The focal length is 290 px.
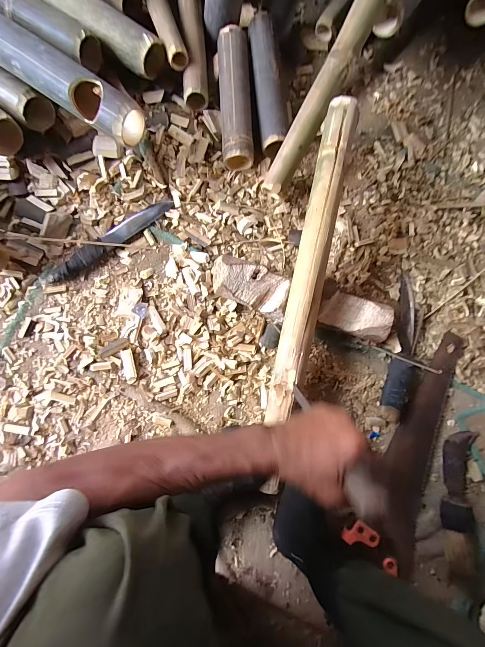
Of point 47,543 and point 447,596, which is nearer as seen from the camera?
point 47,543

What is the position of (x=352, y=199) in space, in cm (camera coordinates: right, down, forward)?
(22.6, -25.5, 59.8)

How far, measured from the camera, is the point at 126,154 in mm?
569

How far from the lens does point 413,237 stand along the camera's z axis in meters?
0.59

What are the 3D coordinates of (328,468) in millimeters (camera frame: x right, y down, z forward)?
(86, 144, 289)

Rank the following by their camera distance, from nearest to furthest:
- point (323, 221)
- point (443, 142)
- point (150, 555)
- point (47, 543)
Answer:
point (150, 555) → point (47, 543) → point (323, 221) → point (443, 142)

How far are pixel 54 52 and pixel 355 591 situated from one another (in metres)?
0.84

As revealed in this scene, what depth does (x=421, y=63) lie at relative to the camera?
2.084 feet

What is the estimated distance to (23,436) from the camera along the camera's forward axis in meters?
0.51

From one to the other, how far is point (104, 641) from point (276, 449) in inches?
8.25

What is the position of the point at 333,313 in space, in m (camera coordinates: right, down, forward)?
(0.165, -0.018, 0.529)

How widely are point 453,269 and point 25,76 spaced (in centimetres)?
83.4

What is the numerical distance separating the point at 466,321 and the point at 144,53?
0.79 metres

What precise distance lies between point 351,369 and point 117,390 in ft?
1.46

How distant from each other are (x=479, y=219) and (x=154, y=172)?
26.41 inches

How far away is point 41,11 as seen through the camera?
0.51m

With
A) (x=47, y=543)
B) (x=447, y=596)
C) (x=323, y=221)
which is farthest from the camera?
(x=447, y=596)

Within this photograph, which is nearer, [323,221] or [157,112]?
[323,221]

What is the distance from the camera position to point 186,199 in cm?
57.2

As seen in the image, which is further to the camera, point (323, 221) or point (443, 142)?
point (443, 142)

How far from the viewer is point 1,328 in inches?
20.89

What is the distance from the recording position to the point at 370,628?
0.29 meters

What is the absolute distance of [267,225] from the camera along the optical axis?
0.57 m
